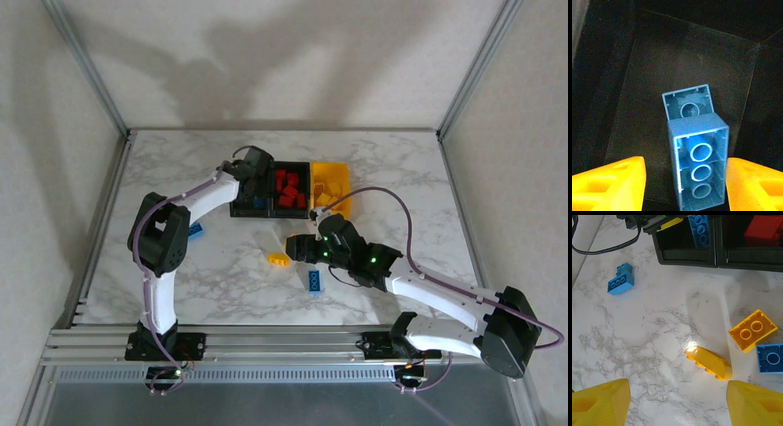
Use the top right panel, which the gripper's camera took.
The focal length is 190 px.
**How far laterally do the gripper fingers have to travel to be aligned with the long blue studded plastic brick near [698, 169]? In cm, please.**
0.8cm right

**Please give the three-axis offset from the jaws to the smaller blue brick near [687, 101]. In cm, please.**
0.0cm right / 1.2cm up / 4.8cm forward

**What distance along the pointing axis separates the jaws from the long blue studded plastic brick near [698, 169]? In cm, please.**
1.8cm

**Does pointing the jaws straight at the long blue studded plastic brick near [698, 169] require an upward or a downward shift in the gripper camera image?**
Down

